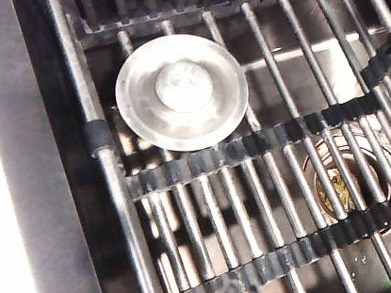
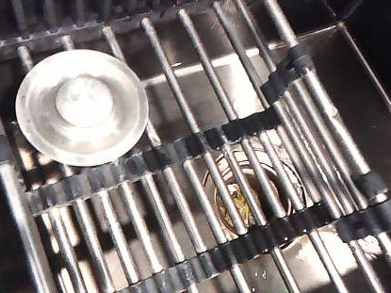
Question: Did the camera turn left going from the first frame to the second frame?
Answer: no

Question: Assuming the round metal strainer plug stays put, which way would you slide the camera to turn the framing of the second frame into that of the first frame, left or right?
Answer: left

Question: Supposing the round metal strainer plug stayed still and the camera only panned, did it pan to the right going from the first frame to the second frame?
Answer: yes

